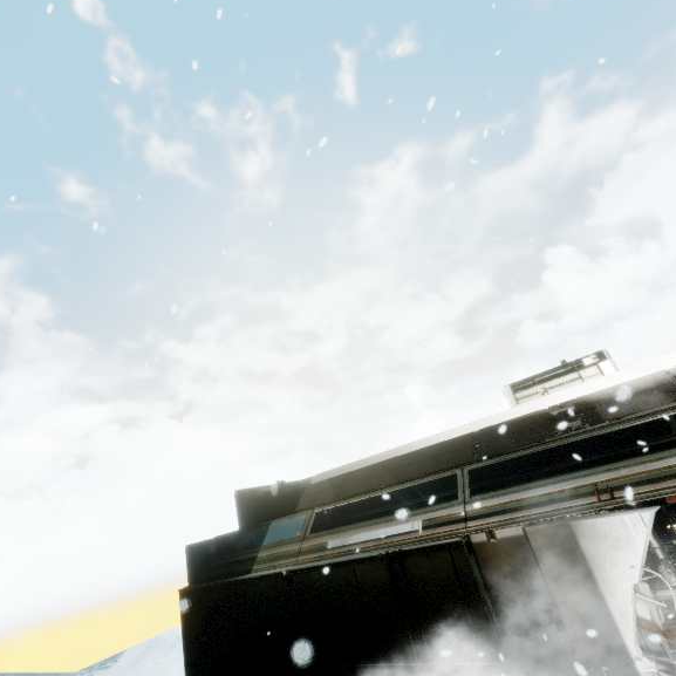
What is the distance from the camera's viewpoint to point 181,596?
28.6 ft

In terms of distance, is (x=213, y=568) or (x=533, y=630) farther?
(x=213, y=568)

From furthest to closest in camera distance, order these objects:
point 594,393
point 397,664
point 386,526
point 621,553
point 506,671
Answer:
point 594,393 → point 386,526 → point 397,664 → point 506,671 → point 621,553

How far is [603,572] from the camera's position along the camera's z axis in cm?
433

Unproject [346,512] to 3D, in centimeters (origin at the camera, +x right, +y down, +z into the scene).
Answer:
(26, 676, 1441)

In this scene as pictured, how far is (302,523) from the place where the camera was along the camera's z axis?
8327 millimetres

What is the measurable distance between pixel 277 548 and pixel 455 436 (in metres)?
4.77

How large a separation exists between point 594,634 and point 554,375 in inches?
280

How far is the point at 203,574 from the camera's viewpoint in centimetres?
902

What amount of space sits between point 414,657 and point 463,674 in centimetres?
72

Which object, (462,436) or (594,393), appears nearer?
(594,393)

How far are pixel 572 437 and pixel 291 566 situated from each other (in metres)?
5.65

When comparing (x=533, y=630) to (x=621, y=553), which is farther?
(x=533, y=630)

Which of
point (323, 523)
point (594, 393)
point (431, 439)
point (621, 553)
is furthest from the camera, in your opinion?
point (323, 523)

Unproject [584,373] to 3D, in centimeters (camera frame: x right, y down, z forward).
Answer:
(637, 95, 1005)

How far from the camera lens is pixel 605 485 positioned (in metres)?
5.17

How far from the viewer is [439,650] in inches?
214

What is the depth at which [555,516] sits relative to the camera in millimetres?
5172

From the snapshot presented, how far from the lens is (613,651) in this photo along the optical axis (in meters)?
4.24

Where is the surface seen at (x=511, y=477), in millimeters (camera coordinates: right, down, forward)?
(5280, 4322, 11730)

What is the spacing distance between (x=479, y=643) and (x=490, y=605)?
49cm

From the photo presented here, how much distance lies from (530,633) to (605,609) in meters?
1.27

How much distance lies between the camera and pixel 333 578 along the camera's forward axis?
21.7 ft
